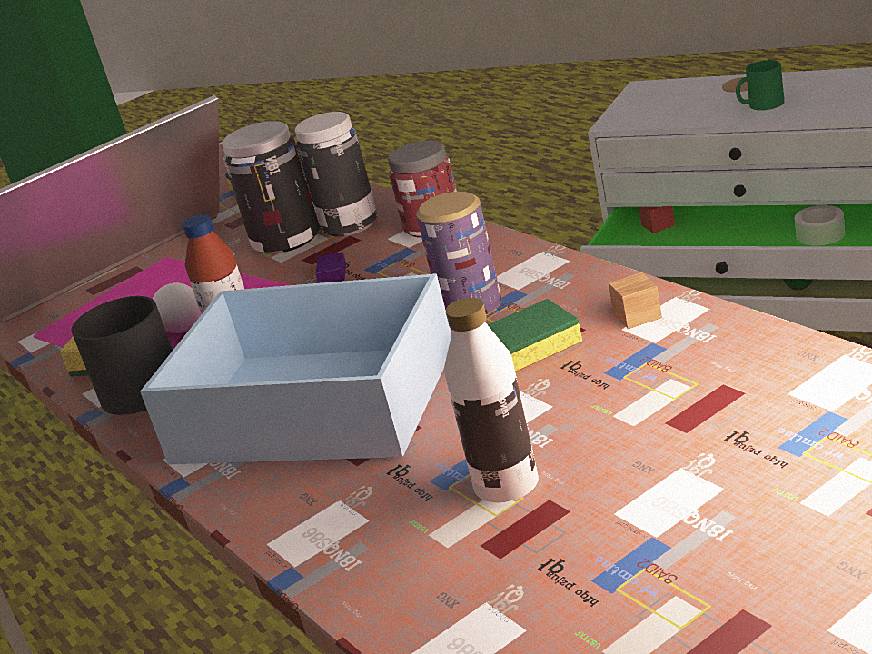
Which is nearer in depth, the mug at (122, 351) or the block at (331, 268)? Tell me briefly. -> It's the mug.
Measure the jar at (270, 187) to the mug at (122, 351), straight line. (in meters) Tell me briefly. -> It comes to 0.35 m.
Can you tell how far the cube at (635, 300) is from the camera (meters)? Tell me briefly. -> It's about 1.26 m away.
Depth of the spot at (834, 519) from the viewer (meters)? Tell me briefly. -> Close to 0.96 m.
